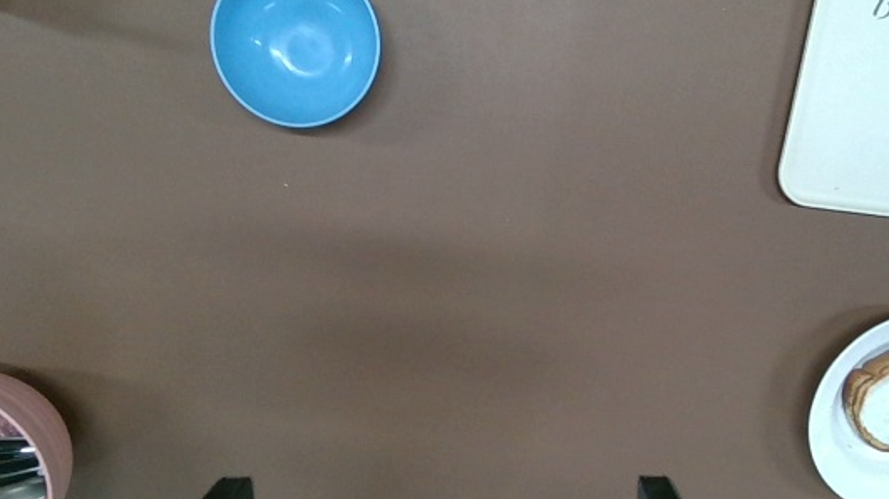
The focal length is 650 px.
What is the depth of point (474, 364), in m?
0.641
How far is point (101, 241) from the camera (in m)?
0.595
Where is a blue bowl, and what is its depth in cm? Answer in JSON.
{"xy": [295, 29], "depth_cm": 54.8}
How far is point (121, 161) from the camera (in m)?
0.580
